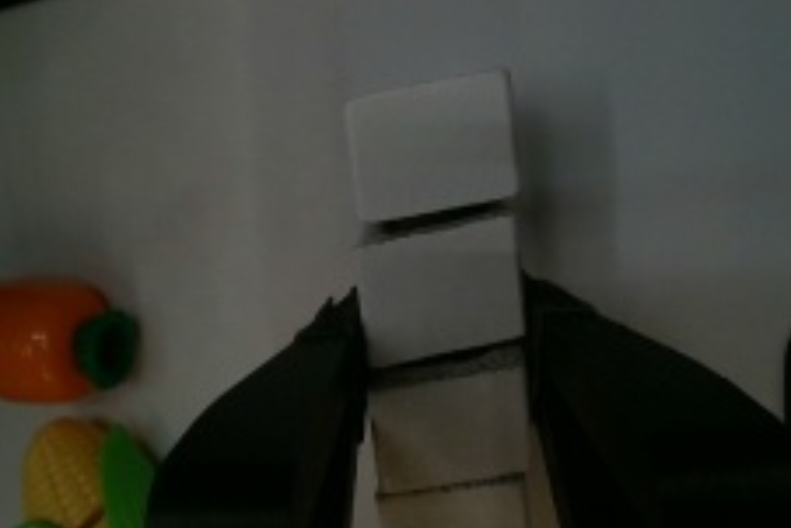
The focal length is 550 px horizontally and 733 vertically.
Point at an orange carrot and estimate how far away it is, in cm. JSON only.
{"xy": [36, 340], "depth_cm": 18.1}
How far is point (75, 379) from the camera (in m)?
0.19
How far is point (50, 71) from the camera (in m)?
0.21
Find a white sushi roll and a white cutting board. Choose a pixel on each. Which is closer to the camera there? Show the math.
White sushi roll: at (432, 180), depth ≈ 10.8 cm
White cutting board: at (705, 110), depth ≈ 13.5 cm
Depths: 10.8 < 13.5
Closer: white sushi roll
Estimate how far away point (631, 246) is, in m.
0.14
